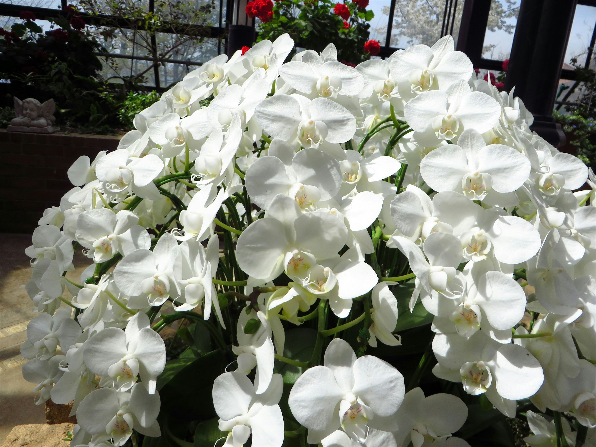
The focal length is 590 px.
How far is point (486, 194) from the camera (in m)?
0.585
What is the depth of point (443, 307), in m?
0.534
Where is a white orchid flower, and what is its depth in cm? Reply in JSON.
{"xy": [287, 238], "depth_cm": 53.4}
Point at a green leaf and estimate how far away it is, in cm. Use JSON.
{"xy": [191, 387], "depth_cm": 71.5}
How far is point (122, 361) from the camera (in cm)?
57.0
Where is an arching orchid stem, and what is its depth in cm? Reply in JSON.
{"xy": [343, 326], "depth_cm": 55.2}
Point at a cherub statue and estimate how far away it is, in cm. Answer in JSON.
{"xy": [33, 116], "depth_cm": 348.8}
